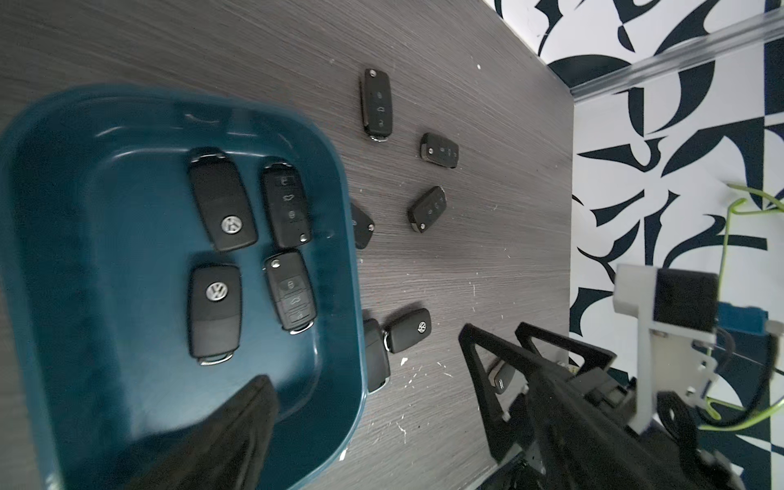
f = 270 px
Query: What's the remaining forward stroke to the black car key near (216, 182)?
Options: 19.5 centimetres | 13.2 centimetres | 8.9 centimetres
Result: 13.2 centimetres
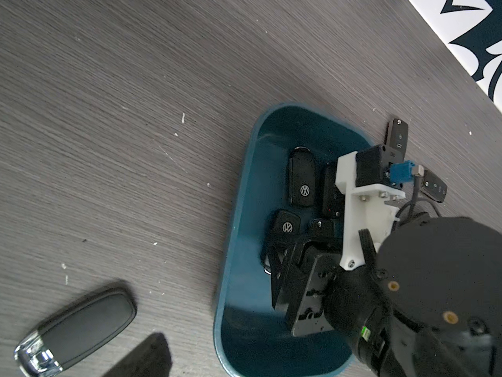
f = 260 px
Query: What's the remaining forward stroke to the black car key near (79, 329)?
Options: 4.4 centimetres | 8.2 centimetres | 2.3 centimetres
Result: 8.2 centimetres
